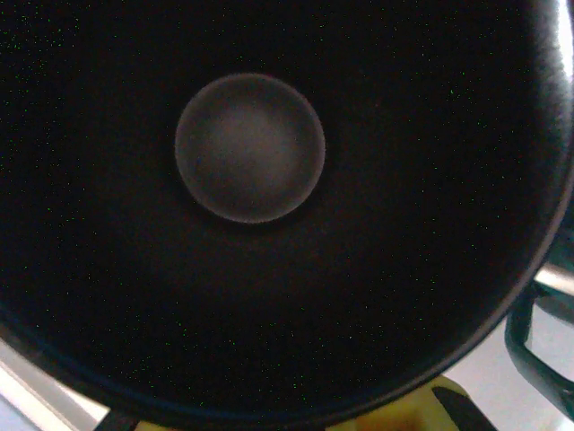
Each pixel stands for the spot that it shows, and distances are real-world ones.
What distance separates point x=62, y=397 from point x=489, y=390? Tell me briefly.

Approximately 8.4 inches.

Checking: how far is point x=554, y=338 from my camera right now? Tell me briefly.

7.5 inches from the camera.

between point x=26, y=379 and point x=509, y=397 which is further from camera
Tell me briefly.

It's point x=509, y=397.

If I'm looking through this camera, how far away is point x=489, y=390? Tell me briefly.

Around 7.3 inches.

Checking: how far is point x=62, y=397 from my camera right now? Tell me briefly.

Roughly 6.3 inches.

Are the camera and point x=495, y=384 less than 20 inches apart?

Yes.

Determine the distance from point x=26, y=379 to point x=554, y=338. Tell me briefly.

Around 10.5 inches.

